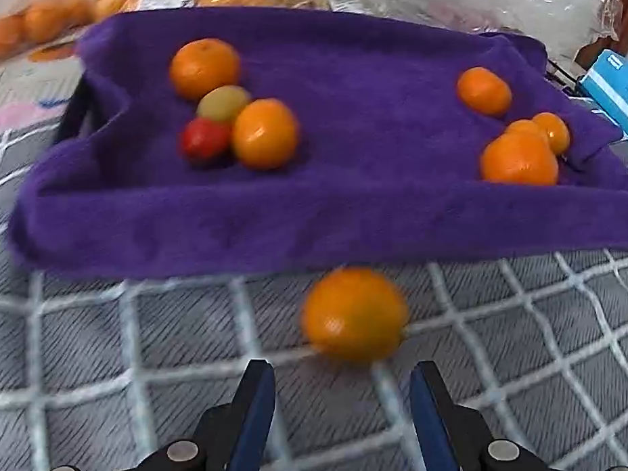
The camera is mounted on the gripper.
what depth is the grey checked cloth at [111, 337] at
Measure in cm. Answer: About 12.8cm.
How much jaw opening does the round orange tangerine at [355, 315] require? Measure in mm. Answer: About 35mm.
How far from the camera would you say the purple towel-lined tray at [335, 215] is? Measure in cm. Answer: About 15.0cm.
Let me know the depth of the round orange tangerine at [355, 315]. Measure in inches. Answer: About 5.0in.
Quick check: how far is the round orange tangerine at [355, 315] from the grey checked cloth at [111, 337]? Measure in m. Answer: About 0.085m.
